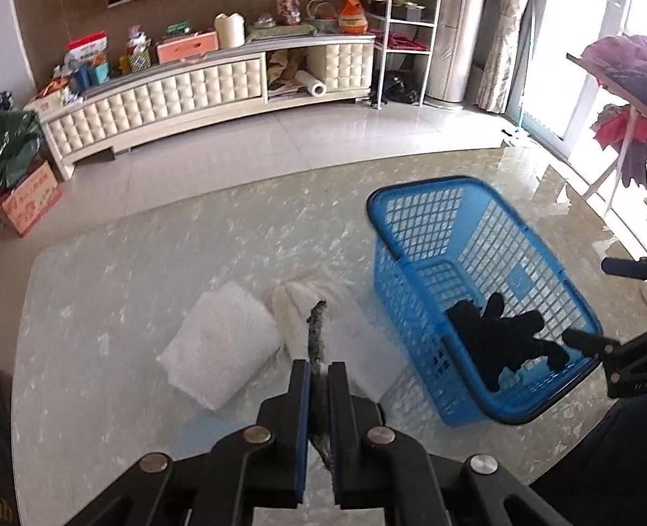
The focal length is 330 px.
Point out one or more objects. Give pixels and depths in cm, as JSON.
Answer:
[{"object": "grey-white cloth", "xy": [316, 330], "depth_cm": 14.2}]

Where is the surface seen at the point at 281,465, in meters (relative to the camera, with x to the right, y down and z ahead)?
(-0.009, 0.046, 0.066)

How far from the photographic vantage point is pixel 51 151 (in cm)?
112.8

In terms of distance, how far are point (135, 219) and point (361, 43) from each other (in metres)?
1.491

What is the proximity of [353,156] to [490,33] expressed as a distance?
4.297 ft

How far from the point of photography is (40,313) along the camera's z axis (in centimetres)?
37.3

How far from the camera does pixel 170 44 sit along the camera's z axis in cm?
107.7

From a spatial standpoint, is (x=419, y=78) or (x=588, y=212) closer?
(x=588, y=212)

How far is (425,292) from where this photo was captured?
0.265 meters

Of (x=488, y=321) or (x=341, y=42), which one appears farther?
(x=341, y=42)

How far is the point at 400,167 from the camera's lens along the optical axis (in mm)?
601

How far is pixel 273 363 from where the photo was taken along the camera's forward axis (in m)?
0.358

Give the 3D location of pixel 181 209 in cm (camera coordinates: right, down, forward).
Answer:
(-23.4, -9.1, 51.3)

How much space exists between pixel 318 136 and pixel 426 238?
1201 mm

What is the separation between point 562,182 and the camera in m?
0.634

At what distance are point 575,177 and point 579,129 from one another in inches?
11.76

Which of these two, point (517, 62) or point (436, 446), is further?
point (517, 62)

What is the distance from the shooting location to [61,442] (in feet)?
0.865
